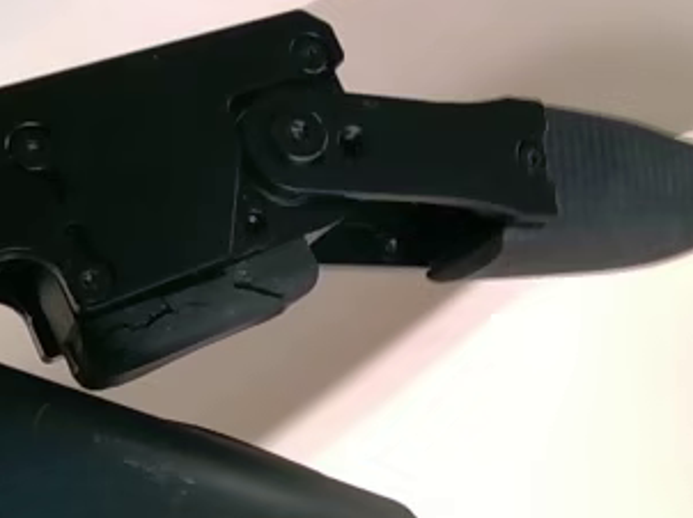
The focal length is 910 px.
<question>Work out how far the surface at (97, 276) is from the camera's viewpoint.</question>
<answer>Roughly 7.5 cm.</answer>
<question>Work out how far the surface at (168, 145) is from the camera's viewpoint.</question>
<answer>Roughly 8.0 cm.</answer>
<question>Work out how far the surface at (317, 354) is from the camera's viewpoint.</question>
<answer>Roughly 52.1 cm.</answer>
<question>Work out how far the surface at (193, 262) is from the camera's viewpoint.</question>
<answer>Roughly 7.9 cm.</answer>
